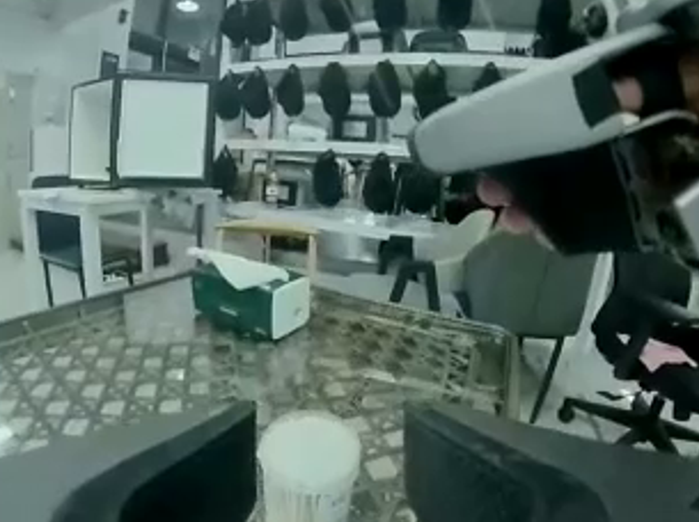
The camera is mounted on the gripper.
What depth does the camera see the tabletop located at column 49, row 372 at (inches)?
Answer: 12.7 in
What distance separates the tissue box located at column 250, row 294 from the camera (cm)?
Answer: 44.6 cm
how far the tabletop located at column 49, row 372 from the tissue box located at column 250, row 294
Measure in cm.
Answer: 26.7 cm
